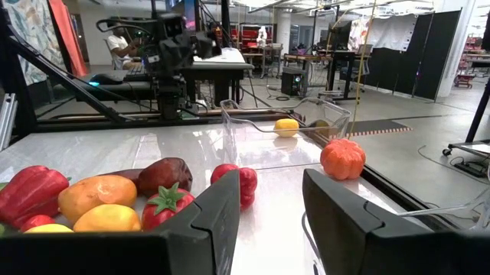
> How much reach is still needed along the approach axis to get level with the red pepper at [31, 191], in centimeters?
16.8cm
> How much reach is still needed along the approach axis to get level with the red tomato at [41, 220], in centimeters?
14.3cm
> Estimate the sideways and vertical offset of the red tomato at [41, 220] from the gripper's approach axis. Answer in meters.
left by 0.255m, down by 0.137m
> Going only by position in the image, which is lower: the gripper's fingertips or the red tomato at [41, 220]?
the red tomato at [41, 220]
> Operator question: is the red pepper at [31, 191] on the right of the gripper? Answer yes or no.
no
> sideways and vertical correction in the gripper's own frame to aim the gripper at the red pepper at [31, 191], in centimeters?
left by 28.0cm, down by 11.3cm
